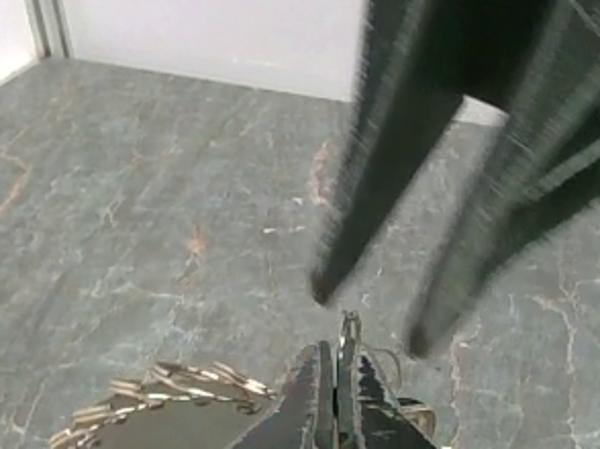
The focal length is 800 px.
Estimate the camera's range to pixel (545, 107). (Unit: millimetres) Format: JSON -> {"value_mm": 158}
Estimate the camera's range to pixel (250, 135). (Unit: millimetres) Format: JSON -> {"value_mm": 749}
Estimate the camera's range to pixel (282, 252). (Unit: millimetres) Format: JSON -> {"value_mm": 597}
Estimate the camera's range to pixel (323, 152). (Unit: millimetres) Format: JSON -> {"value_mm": 719}
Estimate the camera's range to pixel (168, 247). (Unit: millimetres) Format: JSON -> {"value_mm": 604}
